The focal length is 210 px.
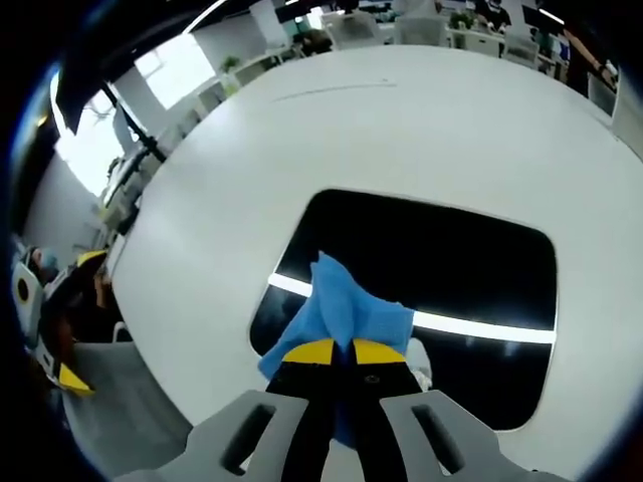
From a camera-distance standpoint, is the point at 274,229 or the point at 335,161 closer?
the point at 274,229

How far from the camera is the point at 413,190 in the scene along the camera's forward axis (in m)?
0.18

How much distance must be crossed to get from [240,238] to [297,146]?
14.8 cm

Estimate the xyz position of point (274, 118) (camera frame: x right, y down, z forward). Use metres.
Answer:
(-0.113, -0.246, 0.348)

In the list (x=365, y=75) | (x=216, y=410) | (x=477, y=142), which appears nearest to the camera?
(x=216, y=410)

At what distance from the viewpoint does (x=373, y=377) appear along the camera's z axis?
71 mm

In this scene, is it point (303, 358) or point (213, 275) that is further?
point (213, 275)

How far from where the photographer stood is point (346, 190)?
193mm

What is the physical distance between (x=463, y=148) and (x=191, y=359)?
0.37m

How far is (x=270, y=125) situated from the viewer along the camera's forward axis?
0.34m

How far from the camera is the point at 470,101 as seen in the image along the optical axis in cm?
23.0

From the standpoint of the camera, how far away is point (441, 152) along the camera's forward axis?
19.1cm

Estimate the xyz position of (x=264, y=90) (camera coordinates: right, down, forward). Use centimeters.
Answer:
(-21.9, -49.9, 52.3)

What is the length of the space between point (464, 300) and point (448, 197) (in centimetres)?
9.2

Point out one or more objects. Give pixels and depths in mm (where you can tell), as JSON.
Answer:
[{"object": "dark rectangular mirror", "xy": [443, 271]}, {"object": "blue cleaning cloth", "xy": [342, 305], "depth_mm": 120}, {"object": "white table", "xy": [331, 131], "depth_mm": 263}]

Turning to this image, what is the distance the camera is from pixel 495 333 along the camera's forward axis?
10.0cm

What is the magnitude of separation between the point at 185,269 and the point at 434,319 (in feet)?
0.88

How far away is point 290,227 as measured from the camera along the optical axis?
0.20 meters
